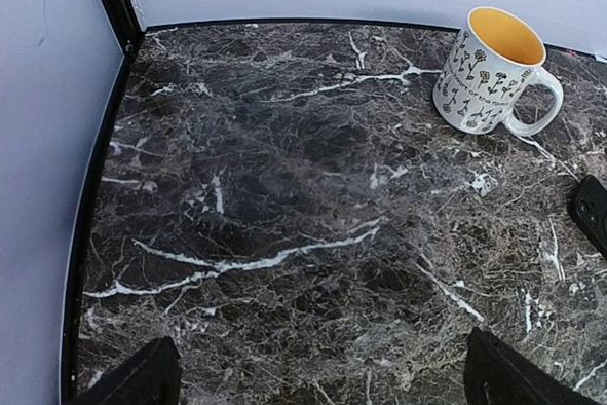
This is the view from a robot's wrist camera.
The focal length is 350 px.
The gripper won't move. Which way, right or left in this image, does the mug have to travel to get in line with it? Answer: Left.
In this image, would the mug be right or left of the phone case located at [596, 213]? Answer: Left.
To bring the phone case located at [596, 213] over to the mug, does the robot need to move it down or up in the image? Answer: Up.
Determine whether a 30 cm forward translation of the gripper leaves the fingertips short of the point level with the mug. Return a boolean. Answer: False
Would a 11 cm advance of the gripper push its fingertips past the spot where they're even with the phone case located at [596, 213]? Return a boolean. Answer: False
